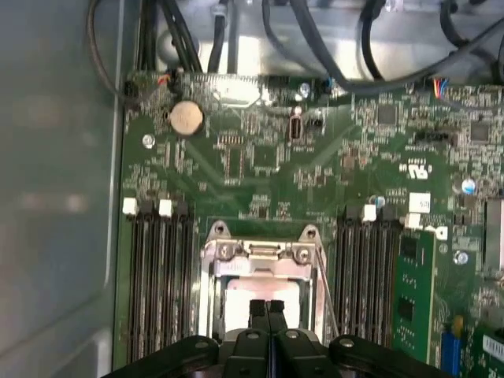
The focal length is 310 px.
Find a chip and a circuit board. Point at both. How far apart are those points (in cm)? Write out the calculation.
Chip: at (480, 129), depth ~ 19.1 cm
Circuit board: at (394, 173), depth ~ 19.1 cm
Gap across the image ~ 6.0 cm
Depth gap = 19.1 - 19.1 = 0.0 cm
Distance = sqrt(gap across the image**2 + depth gap**2) = sqrt(6.0**2 + 0.0**2) = 6.0 cm
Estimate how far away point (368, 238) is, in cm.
18.7
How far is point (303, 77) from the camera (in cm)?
19.2
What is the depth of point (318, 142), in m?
0.192
